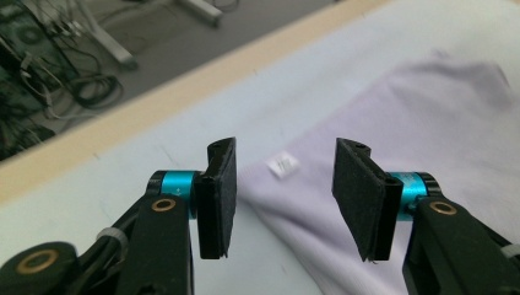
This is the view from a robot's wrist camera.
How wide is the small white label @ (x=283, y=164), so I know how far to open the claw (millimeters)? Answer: 23 millimeters
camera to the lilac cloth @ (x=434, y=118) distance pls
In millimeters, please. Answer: 272 millimeters
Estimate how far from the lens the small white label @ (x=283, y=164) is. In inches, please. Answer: 9.8 inches
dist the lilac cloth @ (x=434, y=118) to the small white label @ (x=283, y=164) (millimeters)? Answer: 165 millimeters
